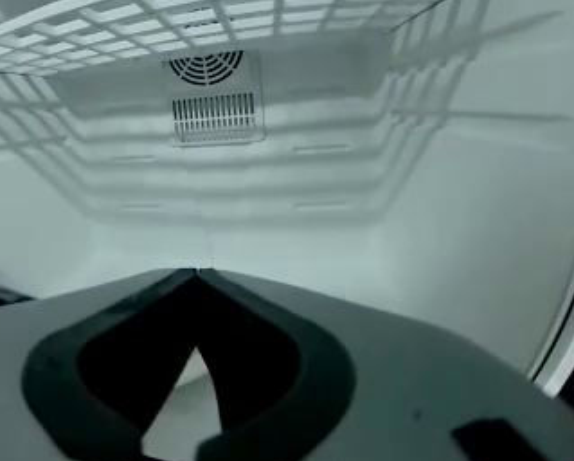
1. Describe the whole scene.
The view looks into a pale, mostly bare compartment that appears to be the inside of a fridge or freezer. A white wire rack crosses the top and casts grid-like shadows on the walls, and a vent panel is set in the back wall. The gripper's dark-edged fingers fill much of the bottom of the view.
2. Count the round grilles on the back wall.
There is one round grille on the back wall.
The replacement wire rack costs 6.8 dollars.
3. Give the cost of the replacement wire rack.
The replacement wire rack costs 6.8 dollars.
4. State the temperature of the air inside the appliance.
Can't tell from the photo.
5. How far is it from pixel (20, 81) over to the fan vent seen at (211, 112)?
0.201m
6. Distance of the fan vent seen at (211, 112) from the lens?
0.254m
